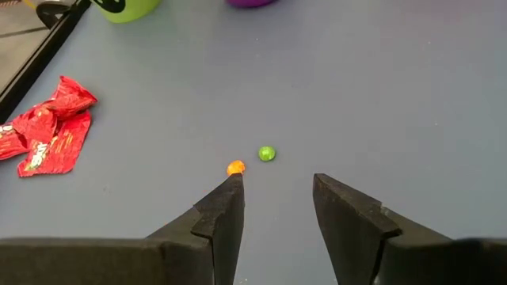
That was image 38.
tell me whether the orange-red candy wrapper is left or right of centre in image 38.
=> left
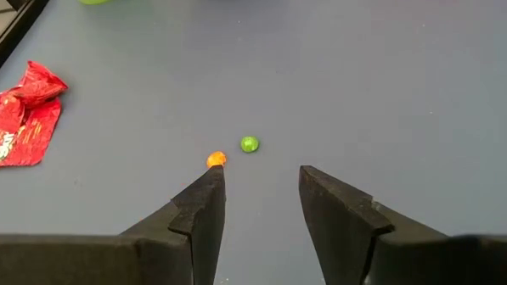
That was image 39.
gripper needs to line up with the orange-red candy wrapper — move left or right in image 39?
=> left
